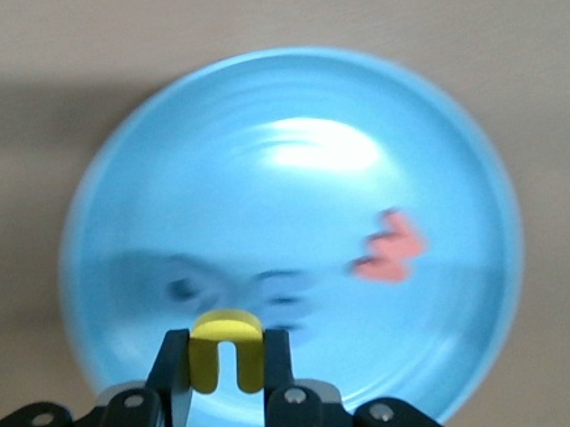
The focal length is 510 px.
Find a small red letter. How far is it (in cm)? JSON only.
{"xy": [391, 246], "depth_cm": 23.6}
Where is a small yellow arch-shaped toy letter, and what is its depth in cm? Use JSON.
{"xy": [226, 327], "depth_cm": 14.4}
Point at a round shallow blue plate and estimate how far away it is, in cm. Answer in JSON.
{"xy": [441, 170], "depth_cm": 22.5}
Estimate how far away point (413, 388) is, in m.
0.237
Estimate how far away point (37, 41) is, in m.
0.219
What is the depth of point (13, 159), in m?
0.225
